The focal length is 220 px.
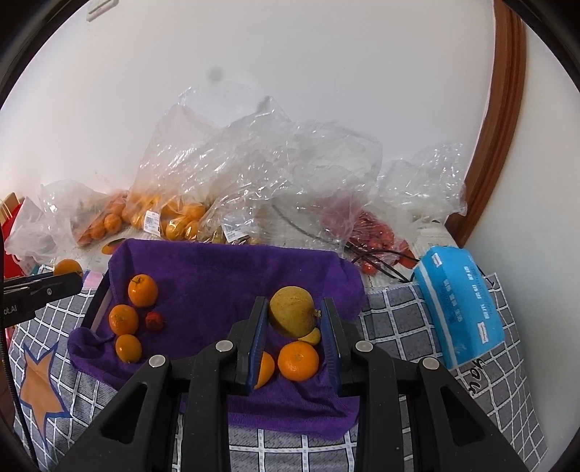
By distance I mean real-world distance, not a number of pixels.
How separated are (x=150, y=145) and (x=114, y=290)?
22.1 cm

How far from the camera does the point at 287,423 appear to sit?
0.14 meters

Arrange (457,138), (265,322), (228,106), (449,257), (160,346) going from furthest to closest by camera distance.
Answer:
(457,138) > (228,106) > (449,257) > (160,346) > (265,322)

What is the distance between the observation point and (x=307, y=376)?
0.19 metres

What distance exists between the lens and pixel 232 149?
11.66 inches

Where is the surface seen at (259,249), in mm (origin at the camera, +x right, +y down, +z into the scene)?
(-44, 2, 285)

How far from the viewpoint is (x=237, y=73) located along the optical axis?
0.26 metres

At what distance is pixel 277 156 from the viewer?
253mm

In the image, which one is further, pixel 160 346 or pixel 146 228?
pixel 146 228

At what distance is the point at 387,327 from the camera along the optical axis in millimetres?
246

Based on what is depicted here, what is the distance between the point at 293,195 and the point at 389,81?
265 mm

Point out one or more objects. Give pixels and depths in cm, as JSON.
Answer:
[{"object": "small red fruit", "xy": [155, 321], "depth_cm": 21.3}, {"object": "tangerine", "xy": [297, 361], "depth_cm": 19.1}]

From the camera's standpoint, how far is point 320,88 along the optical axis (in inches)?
11.33

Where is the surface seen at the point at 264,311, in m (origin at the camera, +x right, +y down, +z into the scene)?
(-0.015, 0.031, 0.106)

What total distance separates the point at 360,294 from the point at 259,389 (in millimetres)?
153

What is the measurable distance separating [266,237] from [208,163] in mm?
147

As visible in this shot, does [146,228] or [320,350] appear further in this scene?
[146,228]

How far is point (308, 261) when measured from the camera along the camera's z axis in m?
0.28
